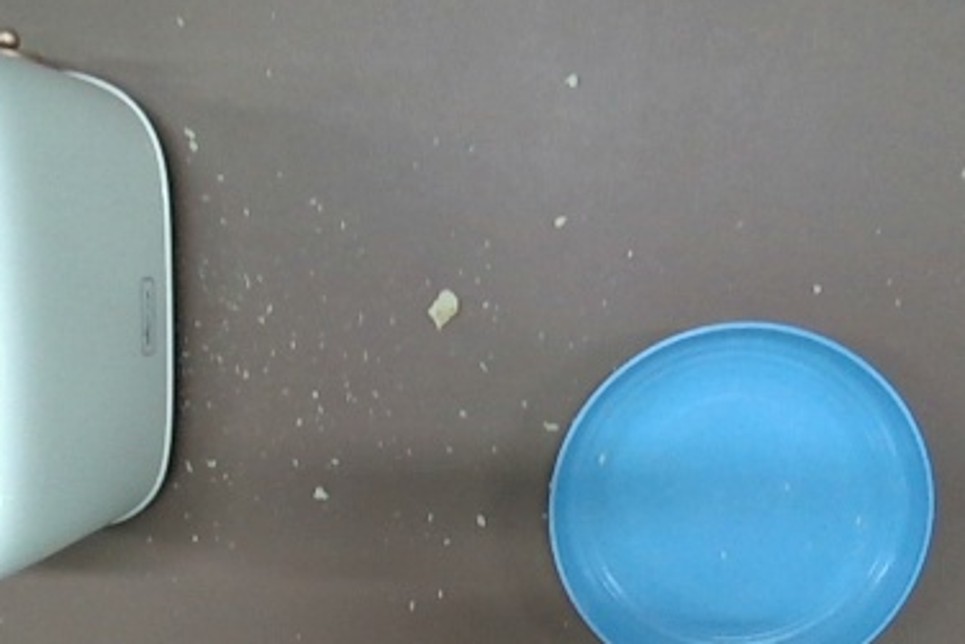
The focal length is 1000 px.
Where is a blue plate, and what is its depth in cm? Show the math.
Location: (737, 496)
Edges: (550, 508), (932, 508)
Span in the image = 932 - 550 = 382 px
Real span ~ 19.8 cm
Distance = focal length * real span / span in the image = 1000 * 19.8 / 382 = 51.8 cm
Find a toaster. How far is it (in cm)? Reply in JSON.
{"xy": [26, 162], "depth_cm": 38.0}
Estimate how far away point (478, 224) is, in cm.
51.4
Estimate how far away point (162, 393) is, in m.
0.51
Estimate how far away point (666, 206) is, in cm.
50.9
